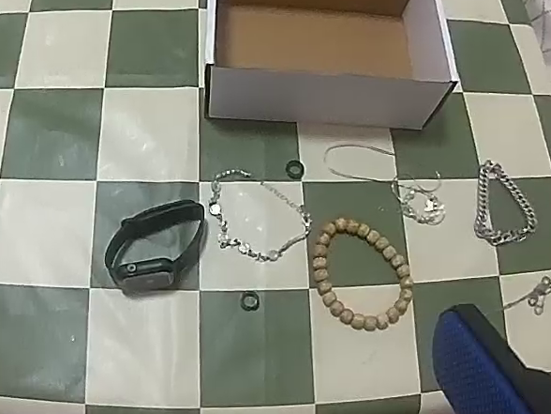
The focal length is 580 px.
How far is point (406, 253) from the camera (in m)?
0.398
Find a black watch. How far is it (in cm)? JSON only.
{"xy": [144, 274], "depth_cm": 36.4}
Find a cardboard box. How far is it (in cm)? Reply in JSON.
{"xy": [317, 38], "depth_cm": 48.2}
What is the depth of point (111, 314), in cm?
37.8
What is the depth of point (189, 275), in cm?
39.2
